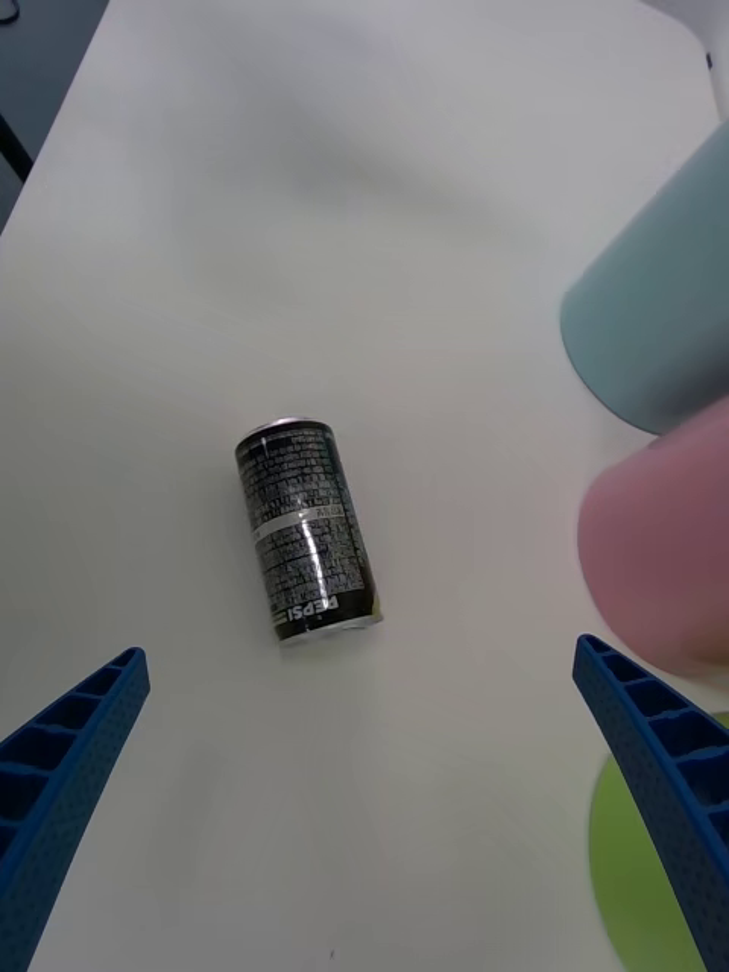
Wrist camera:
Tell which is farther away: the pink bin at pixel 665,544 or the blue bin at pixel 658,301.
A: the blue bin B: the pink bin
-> A
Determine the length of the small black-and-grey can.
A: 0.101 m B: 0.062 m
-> A
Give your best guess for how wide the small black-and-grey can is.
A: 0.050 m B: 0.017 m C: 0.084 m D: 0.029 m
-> A
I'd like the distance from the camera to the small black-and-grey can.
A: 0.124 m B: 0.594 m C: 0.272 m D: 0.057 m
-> C
